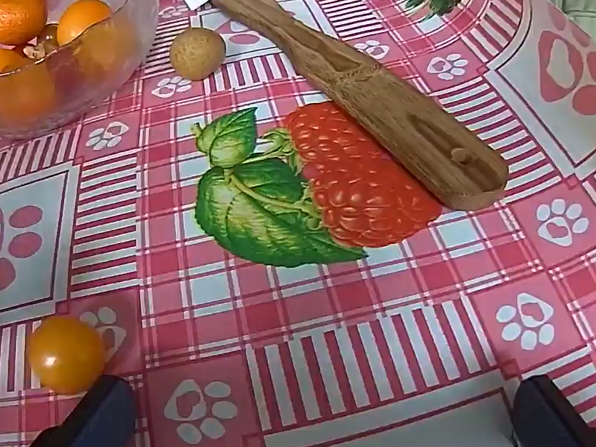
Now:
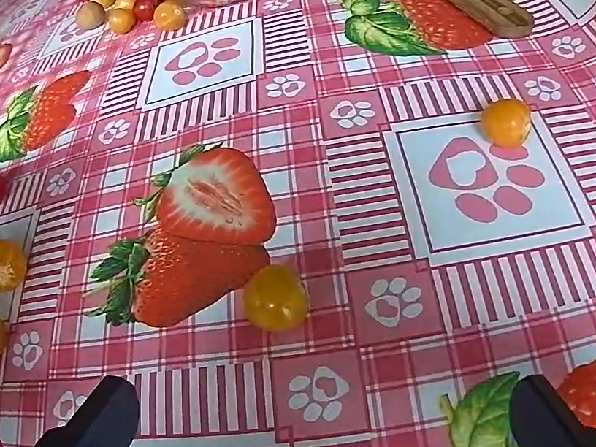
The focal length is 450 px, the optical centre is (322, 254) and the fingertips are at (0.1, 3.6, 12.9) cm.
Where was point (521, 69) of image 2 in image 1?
[491, 281]
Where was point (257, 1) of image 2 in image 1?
[82, 128]
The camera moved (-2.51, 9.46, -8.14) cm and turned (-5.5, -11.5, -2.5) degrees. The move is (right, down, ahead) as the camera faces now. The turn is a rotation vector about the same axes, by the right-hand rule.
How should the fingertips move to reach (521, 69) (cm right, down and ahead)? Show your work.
Match in image 1: (491, 281)
Lens distortion: too large to triangulate
Depth ≈ 20.2 cm
Right of the camera ≈ 10.3 cm
Down from the camera ≈ -9.5 cm
Offset = (right, down, depth) − fingertips = (10.3, -9.5, 20.2) − (0.1, 3.6, 12.9) = (10.2, -13.1, 7.3) cm
Would closing now pinch that exact spot? no
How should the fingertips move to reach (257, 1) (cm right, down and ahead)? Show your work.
Match in image 1: (82, 128)
Lens distortion: too large to triangulate
Depth ≈ 27.3 cm
Right of the camera ≈ -4.5 cm
Down from the camera ≈ -17.4 cm
Offset = (right, down, depth) − fingertips = (-4.5, -17.4, 27.3) − (0.1, 3.6, 12.9) = (-4.6, -21.0, 14.4) cm
Would closing now pinch that exact spot? no
